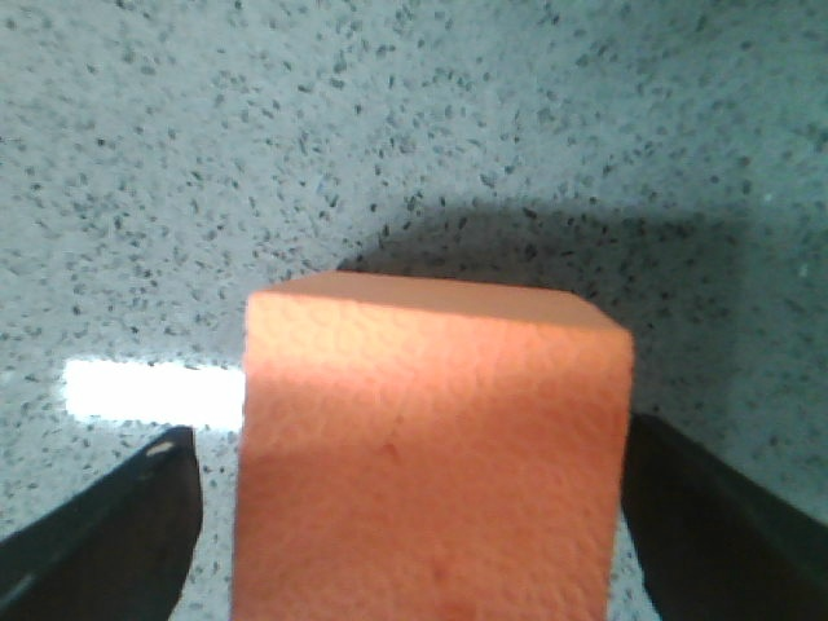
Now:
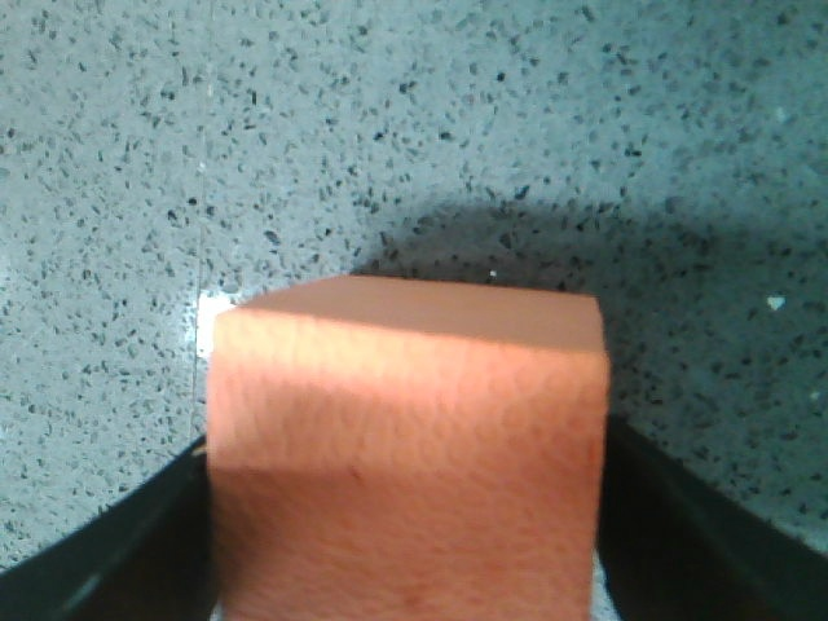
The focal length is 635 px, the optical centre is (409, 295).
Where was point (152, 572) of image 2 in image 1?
on the gripper
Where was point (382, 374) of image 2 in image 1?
moved
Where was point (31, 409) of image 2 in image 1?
out of view
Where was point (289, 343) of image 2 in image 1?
moved
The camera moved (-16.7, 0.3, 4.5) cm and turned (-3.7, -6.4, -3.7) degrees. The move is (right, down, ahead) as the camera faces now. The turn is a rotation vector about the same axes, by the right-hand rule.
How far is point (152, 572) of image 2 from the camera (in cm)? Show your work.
Same point in image 1: it moves with the camera, so can't triangulate
Estimated depth ≈ 8.3 cm
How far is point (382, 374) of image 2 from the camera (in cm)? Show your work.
Same point in image 1: it moved, so can't triangulate
Estimated depth ≈ 9.1 cm
